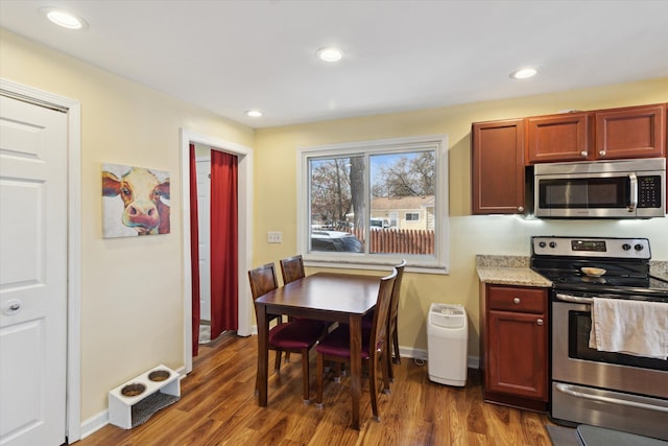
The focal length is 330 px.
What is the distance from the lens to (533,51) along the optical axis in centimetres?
212

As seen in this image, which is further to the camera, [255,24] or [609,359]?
[609,359]

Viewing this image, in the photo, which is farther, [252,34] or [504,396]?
[504,396]

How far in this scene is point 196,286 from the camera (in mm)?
3320

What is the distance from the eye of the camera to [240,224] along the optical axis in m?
3.83

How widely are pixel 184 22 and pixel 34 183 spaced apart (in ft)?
4.25

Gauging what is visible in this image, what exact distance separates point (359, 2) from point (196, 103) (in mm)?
1995

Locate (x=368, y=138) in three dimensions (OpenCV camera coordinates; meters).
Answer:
(0.37, -0.90, 3.46)

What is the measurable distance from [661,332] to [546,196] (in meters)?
1.10

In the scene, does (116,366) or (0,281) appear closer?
(0,281)

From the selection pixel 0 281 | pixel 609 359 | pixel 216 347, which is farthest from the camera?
pixel 216 347

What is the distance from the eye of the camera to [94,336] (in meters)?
2.23

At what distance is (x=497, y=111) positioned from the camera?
9.77ft

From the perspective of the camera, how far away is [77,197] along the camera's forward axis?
2.13 metres

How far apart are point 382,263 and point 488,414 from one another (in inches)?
61.4

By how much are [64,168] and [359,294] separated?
7.20 feet

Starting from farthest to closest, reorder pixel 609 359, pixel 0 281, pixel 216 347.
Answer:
1. pixel 216 347
2. pixel 609 359
3. pixel 0 281

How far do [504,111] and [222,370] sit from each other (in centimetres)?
351

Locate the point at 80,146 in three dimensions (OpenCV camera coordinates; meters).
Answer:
(-1.67, -0.50, 2.16)

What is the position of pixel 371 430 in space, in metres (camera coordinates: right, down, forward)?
(0.25, 1.38, 2.17)

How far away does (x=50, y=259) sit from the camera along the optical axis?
2.00 m

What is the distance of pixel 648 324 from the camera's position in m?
2.00

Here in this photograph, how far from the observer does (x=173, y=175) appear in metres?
2.84
